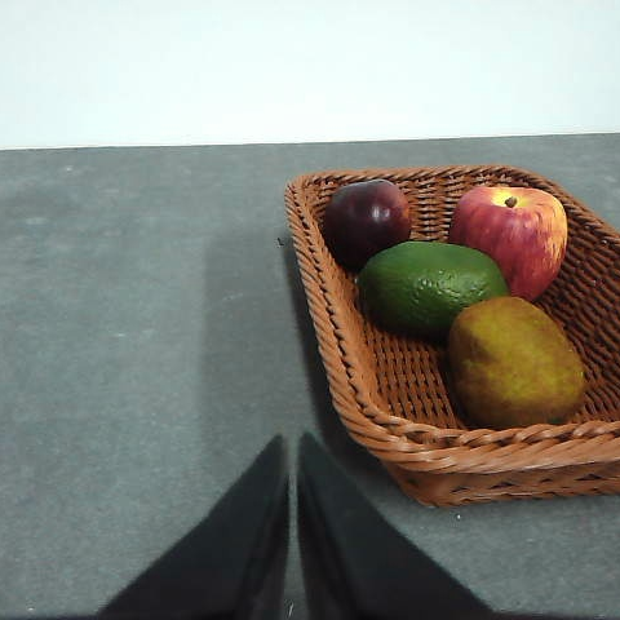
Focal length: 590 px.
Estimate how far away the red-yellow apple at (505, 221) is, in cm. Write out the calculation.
Actual size ≈ 7.2 cm
Edges: (469, 190), (559, 268)
Apparent size = √((559 − 469)² + (268 − 190)²) = 119 px
Distance = focal length × actual size / apparent size = 590 × 7.2 / 119 = 35.7 cm
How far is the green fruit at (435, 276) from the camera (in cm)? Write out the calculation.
Actual size ≈ 6.8 cm
Edges: (375, 319), (475, 249)
Apparent size = √((475 − 375)² + (319 − 249)²) = 122 px
Distance = focal length × actual size / apparent size = 590 × 6.8 / 122 = 32.9 cm
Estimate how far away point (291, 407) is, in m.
0.311
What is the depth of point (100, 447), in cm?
28.5
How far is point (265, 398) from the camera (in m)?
0.316
